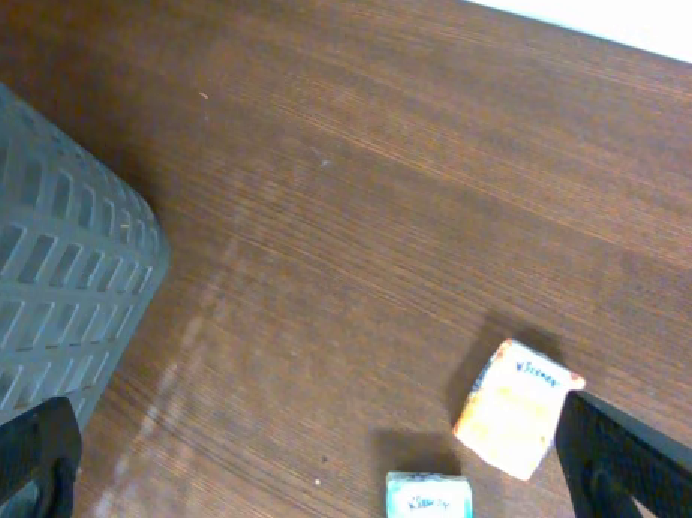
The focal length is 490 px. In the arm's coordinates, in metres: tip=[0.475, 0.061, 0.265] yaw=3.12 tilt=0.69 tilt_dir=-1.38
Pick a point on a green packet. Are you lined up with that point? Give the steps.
Green packet: at (426, 494)
Spot straight below the gripper: (380, 373)
Offset right in the image ≈ 0.030 m
Offset up in the image ≈ -0.075 m
Image right, in the arm's axes = (cos(yaw), sin(yaw)) = (cos(3.12), sin(3.12)) = (-1.000, 0.022)
Image up, in the arm's axes = (-sin(yaw), cos(yaw)) = (-0.022, -1.000)
Move = offset right * image right + offset up * image up = 0.030 * (-1.000, 0.022) + (-0.075) * (-0.022, -1.000) = (-0.028, 0.076) m
Goal = tip + move = (0.475, 0.061) + (-0.028, 0.076) = (0.447, 0.137) m
Distance to move = sqrt((-0.028)^2 + 0.076^2) = 0.081 m
Lined up (within 0.02 m)? 0.081 >= 0.02, so no
